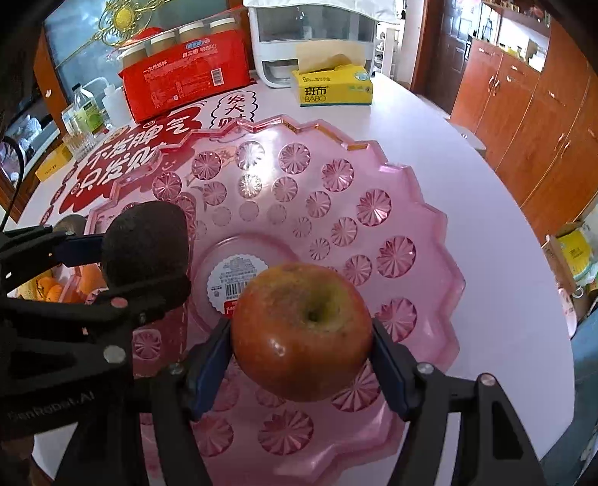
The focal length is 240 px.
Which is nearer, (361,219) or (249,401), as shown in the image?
(249,401)

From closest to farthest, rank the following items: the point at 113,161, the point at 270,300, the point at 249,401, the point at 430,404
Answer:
the point at 430,404 < the point at 270,300 < the point at 249,401 < the point at 113,161

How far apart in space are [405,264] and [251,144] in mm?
168

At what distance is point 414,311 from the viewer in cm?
11.2

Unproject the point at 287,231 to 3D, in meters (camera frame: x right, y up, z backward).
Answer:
(-0.010, 0.010, -0.201)

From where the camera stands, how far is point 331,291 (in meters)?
0.09

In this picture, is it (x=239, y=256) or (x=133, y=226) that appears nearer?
(x=133, y=226)

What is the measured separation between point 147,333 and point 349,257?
17.8 centimetres

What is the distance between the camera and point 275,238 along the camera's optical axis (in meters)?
0.20

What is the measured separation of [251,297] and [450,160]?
33.8 cm

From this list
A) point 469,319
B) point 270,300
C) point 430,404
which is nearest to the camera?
point 430,404

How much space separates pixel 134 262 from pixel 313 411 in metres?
0.12

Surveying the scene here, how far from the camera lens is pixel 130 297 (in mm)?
77

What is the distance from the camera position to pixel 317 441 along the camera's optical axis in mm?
77

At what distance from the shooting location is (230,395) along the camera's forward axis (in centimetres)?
11.4

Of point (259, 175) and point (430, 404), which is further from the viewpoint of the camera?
point (259, 175)

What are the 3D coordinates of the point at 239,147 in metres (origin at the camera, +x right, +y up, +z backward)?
(-0.056, 0.091, -0.205)

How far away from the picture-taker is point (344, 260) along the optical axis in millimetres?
169

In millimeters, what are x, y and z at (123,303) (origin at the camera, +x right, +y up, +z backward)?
(-67, -21, -68)

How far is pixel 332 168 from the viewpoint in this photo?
0.621ft

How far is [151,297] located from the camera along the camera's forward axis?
86 millimetres

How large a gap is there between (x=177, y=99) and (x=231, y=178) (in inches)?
15.05

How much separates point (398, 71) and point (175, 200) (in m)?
3.38
